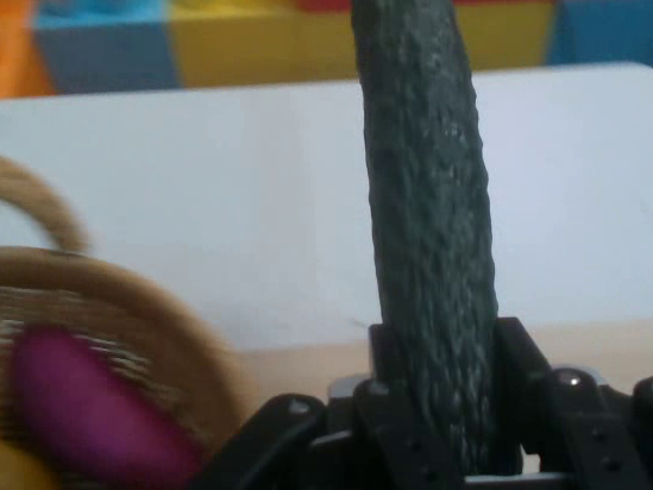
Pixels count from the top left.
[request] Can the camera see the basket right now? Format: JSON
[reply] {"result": true}
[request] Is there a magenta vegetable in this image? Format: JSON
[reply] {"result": true}
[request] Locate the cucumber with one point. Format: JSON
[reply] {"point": [426, 231]}
